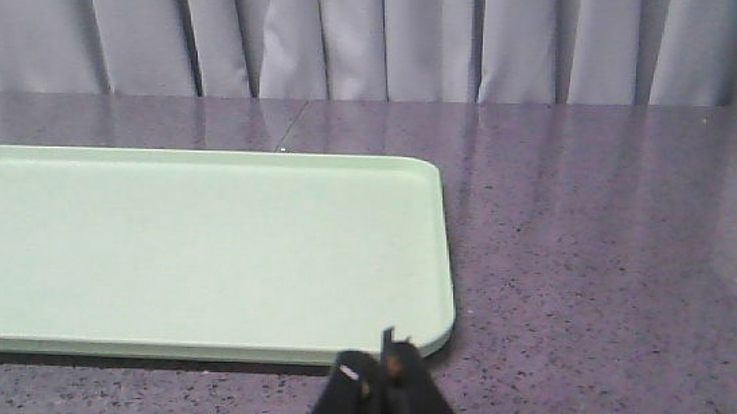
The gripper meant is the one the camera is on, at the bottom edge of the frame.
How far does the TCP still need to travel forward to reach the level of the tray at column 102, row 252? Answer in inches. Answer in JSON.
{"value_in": 9.8}

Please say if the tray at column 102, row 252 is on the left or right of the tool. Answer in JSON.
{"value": "left"}

